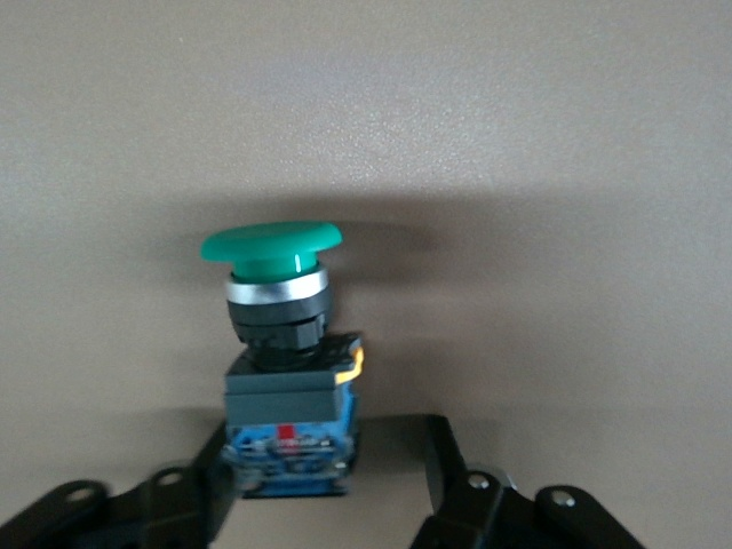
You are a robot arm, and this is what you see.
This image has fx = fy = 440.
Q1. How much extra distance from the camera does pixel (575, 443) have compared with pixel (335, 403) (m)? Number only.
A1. 0.028

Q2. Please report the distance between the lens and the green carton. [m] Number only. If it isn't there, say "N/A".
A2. N/A

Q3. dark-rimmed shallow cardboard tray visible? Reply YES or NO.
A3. NO

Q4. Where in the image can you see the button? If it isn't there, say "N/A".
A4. (279, 332)

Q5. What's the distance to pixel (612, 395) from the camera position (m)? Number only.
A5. 0.144

